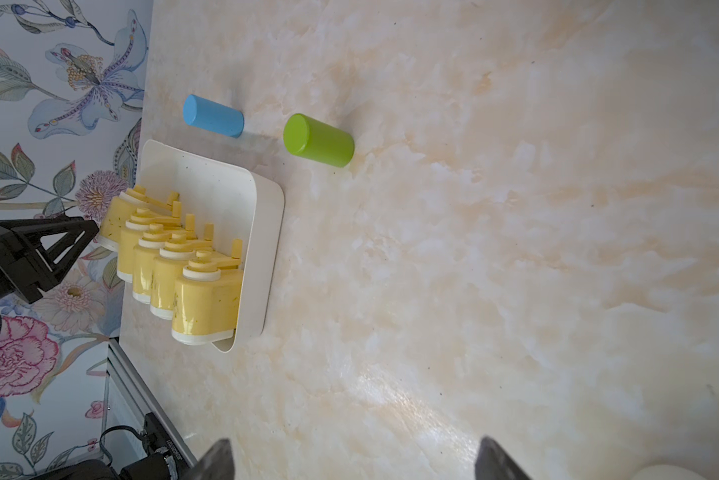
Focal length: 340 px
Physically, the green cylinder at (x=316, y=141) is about 2.4 inches in length.
